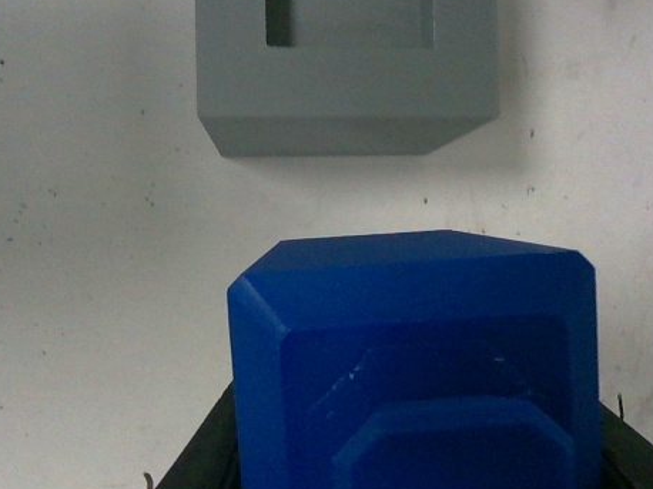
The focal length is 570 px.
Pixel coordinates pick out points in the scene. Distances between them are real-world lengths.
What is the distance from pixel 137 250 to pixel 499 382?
196mm

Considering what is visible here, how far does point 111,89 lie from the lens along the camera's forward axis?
23.2 centimetres

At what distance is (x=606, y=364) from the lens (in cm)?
26.2

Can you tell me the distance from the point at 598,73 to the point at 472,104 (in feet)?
0.411

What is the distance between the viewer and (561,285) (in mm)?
70

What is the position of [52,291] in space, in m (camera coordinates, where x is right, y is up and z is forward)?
(-0.111, -0.019, 0.230)

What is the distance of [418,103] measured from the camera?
0.170 metres

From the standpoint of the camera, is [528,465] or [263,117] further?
[263,117]

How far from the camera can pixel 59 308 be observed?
0.756 feet

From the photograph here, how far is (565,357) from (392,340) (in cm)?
2.2

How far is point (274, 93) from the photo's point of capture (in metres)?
0.164

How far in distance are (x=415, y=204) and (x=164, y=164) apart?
109mm

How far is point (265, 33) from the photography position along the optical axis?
16.5cm

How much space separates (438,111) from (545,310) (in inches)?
4.47

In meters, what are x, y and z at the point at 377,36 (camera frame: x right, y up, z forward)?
(0.016, 0.066, 0.179)

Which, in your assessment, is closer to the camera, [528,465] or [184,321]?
[528,465]

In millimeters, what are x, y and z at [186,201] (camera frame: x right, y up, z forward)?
(-59, 18, 237)

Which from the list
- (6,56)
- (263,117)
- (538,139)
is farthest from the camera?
(538,139)

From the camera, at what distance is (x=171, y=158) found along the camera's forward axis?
0.775 ft

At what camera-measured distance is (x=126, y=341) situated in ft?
0.769

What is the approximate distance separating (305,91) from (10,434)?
0.183 metres

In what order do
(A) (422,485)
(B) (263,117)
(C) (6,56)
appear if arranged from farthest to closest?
(C) (6,56)
(B) (263,117)
(A) (422,485)

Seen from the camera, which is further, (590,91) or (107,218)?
(590,91)
